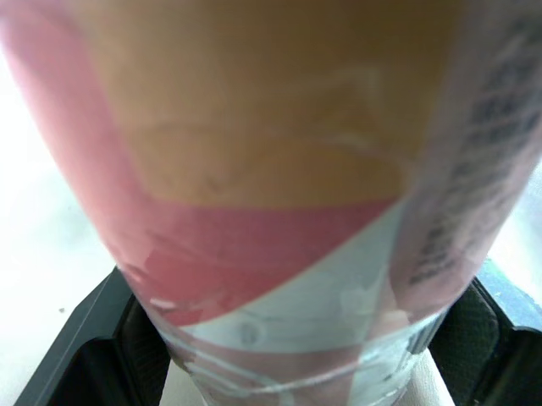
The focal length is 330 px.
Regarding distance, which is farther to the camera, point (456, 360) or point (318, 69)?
point (456, 360)

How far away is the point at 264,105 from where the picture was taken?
0.138 ft

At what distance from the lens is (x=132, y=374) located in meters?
0.063

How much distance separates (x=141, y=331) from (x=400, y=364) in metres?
0.053

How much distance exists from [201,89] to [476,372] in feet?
0.234

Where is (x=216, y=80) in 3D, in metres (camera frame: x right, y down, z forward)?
(-0.007, -0.015, 0.042)

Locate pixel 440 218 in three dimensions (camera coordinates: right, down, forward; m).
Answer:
(0.028, 0.003, 0.054)

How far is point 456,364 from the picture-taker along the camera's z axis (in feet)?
0.222

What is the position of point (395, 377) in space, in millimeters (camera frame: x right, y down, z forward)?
(26, 37, 69)

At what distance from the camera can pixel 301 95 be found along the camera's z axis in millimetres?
42

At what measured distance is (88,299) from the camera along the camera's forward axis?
2.59 inches

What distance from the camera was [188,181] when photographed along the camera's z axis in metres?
0.049

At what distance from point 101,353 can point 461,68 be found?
0.243ft

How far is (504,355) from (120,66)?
7.9 centimetres

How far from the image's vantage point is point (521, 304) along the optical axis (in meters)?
0.059

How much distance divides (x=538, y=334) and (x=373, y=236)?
0.034 metres

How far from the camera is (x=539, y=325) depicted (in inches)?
2.19

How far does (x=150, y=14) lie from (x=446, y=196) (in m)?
0.050

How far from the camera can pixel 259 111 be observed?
0.043 m

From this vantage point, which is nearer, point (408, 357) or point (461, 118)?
point (461, 118)

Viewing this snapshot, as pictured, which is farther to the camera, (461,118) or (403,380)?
(403,380)
